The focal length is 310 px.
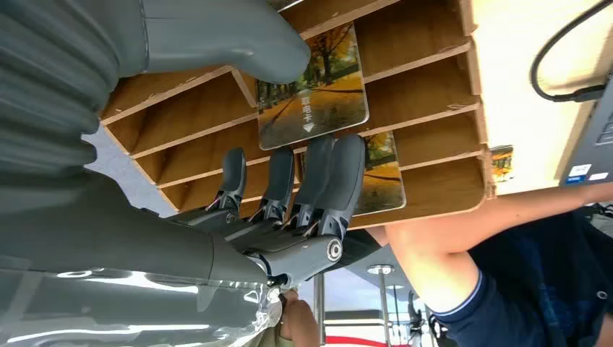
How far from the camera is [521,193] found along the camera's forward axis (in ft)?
1.302

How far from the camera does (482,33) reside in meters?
0.216

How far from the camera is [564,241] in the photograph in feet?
1.957

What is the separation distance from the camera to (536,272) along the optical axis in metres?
0.584

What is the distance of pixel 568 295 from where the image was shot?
0.552 metres

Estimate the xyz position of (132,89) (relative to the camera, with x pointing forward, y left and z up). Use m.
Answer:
(0.198, 0.111, 0.057)

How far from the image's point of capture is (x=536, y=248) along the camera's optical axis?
608 millimetres

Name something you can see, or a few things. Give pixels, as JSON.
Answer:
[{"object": "card", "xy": [311, 95]}]

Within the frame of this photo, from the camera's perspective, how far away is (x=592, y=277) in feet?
1.820

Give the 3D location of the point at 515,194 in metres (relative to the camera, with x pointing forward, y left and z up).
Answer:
(0.399, -0.272, -0.021)

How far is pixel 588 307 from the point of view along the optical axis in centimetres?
53.4
